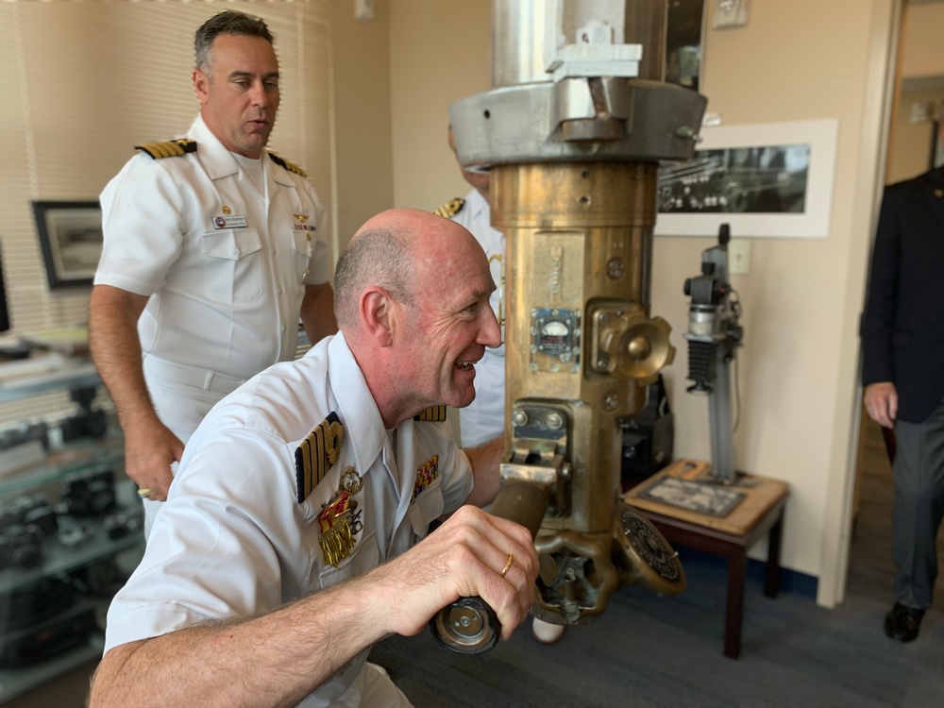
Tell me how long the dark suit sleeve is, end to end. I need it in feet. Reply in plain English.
The estimated length of the dark suit sleeve is 1.8 feet.
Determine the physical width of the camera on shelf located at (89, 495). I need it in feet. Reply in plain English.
The camera on shelf located at (89, 495) measures 0.5 feet across.
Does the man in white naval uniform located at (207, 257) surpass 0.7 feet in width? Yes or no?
Yes.
